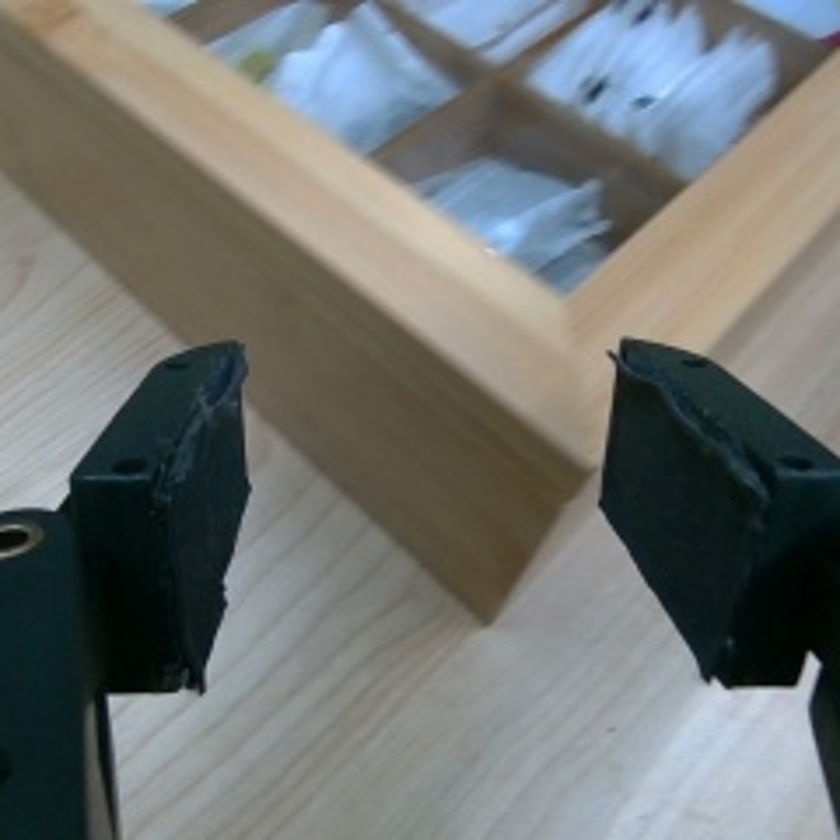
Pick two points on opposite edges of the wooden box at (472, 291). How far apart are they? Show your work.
True size ≈ 13.3 cm
Opposite edges: (472, 57), (472, 607)
Size in the image = 607 − 57 = 550 px
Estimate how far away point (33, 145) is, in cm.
21.5
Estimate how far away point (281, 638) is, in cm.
18.4
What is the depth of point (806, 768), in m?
0.174
